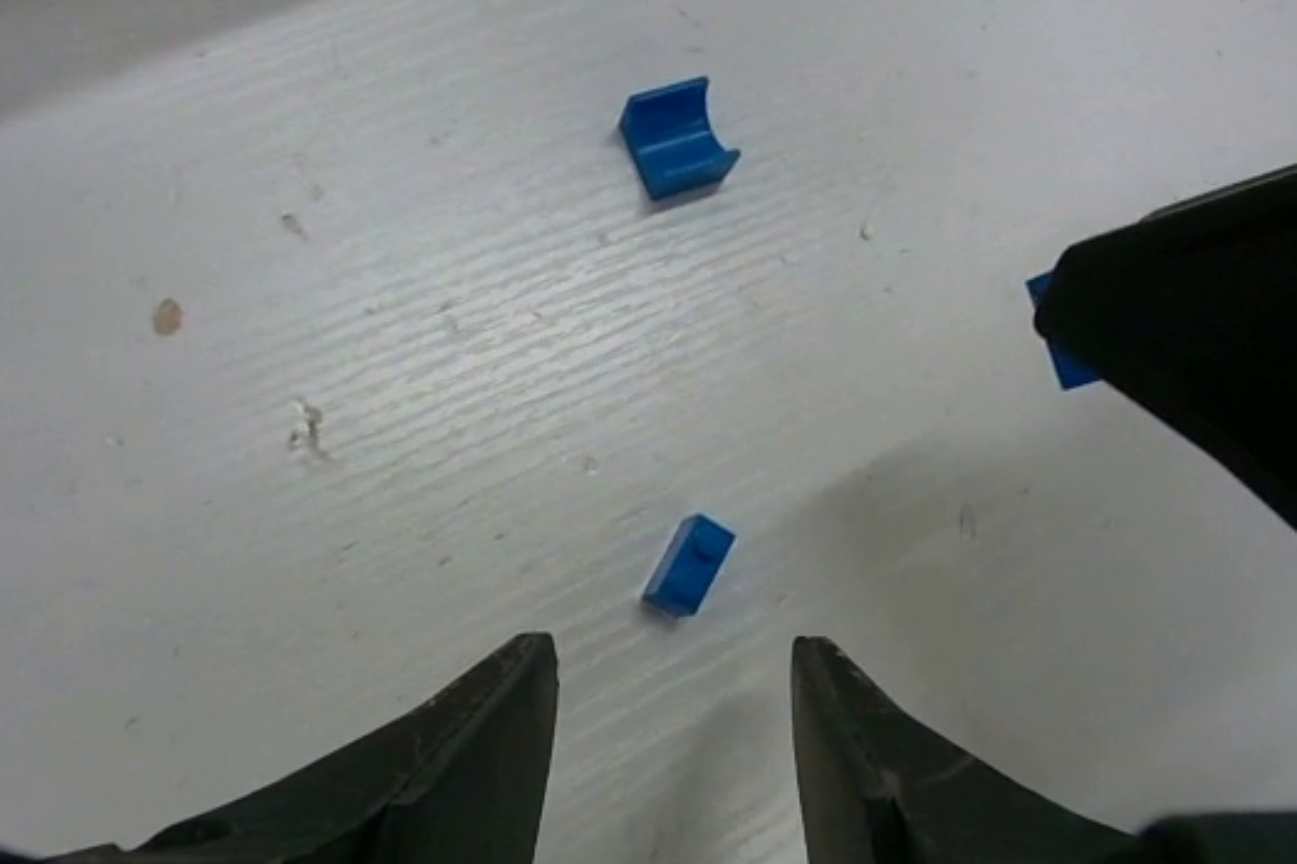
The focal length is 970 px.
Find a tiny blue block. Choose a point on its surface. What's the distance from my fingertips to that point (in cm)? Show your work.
Where the fingertips would meet: at (686, 656), depth ≈ 14.9 cm
Tiny blue block: at (681, 580), depth ≈ 16.4 cm
Ahead = object depth - fingertip depth = 16.4 - 14.9 = 1.5 cm
Right of the fingertips ≈ -0.1 cm
Down from the fingertips ≈ -1.1 cm
Total distance = √(ahead² + right² + down²) = √(1.5² + (-0.1)² + (-1.1)²) = 1.9 cm
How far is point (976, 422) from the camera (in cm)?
19.4
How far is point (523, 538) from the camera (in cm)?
16.4
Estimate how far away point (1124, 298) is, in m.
0.113
